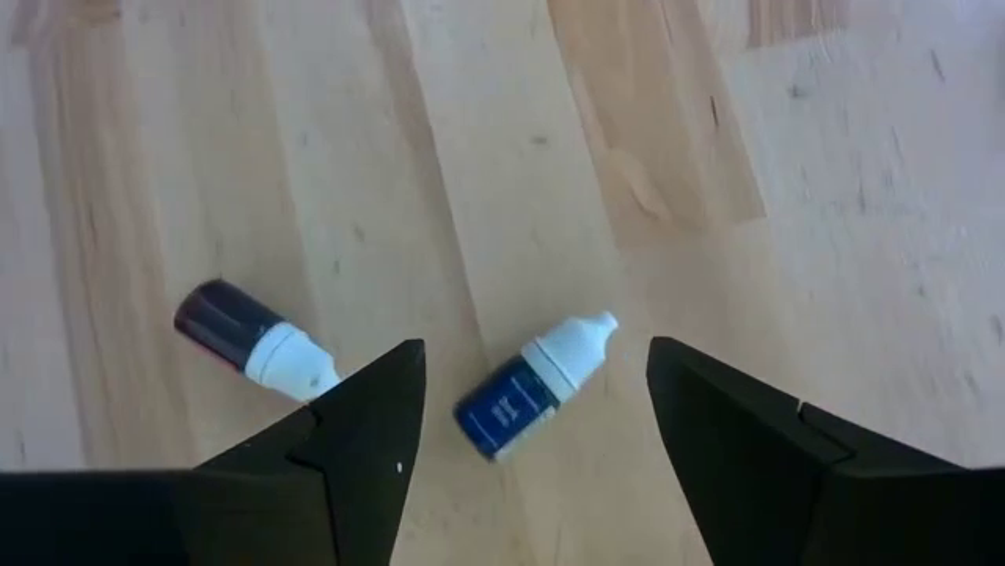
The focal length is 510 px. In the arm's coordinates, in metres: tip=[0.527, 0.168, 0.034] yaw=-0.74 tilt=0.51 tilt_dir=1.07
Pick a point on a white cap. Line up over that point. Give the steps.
White cap: at (562, 354)
Spot straight below the gripper: (551, 364)
Error right in the picture ≈ 0.003 m
Error up in the picture ≈ 0.003 m
Picture right, in the arm's axes = (cos(yaw), sin(yaw)) = (cos(-0.74), sin(-0.74)) = (0.738, -0.674)
Picture up, in the arm's axes = (-sin(yaw), cos(yaw)) = (0.674, 0.738)
Move = error right × picture right + error up × picture up = 0.003 × (0.738, -0.674) + 0.003 × (0.674, 0.738) = (0.004, 0.000) m
Goal = tip + move = (0.527, 0.168) + (0.004, 0.000) = (0.531, 0.168) m
Distance to move = √(0.004² + 0.000²) = 0.004 m
Lined up before moving (within 0.02 m)? 0.004 < 0.02, so yes
